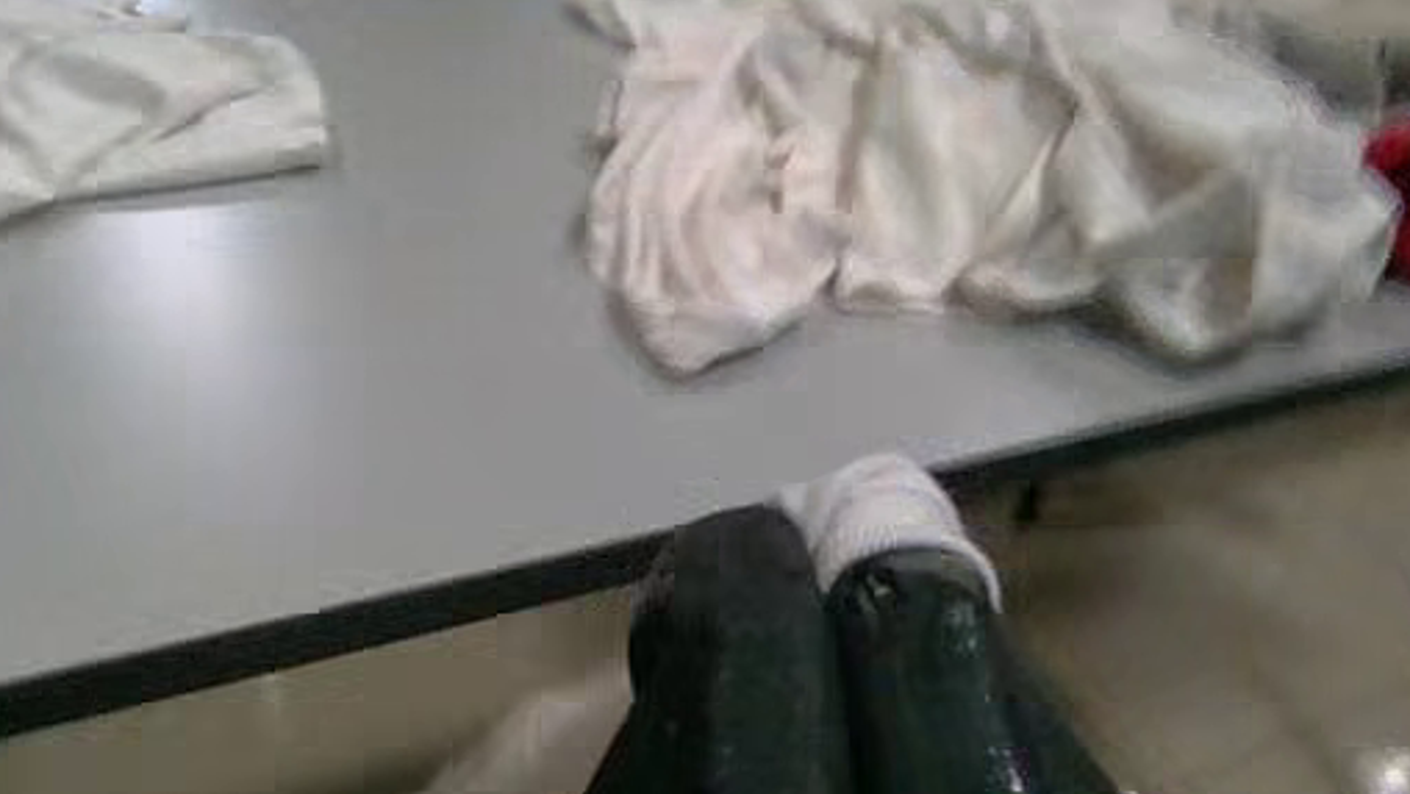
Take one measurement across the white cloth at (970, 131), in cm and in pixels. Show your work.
Physical size ~ 28.4 cm
Edges: (607, 159), (1324, 105)
Size in the image = sqrt((1324 - 607)**2 + (159 - 105)**2) = 719 px
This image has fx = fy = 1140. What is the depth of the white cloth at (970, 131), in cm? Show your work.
Depth = focal length * physical size / size in the image = 1140 * 28.4 / 719 = 45.0 cm
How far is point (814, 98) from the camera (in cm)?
54.0
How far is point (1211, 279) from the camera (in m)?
0.41
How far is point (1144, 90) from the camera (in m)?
0.44
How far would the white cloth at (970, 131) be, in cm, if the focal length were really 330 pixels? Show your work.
Depth = focal length * physical size / size in the image = 330 * 28.4 / 719 = 13.0 cm
